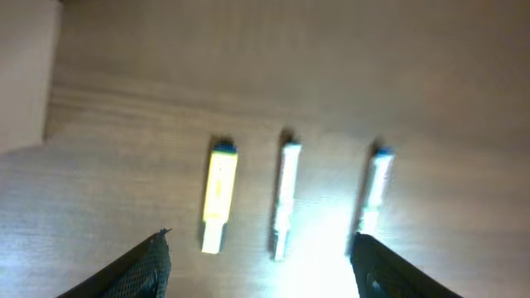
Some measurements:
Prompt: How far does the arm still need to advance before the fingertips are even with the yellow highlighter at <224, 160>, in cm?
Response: 16.9 cm

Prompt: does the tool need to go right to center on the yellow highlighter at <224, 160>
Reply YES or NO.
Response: NO

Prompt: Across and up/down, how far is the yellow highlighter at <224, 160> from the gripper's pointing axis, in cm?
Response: left 4.0 cm and down 5.2 cm

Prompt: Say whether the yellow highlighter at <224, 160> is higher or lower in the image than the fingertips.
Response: higher

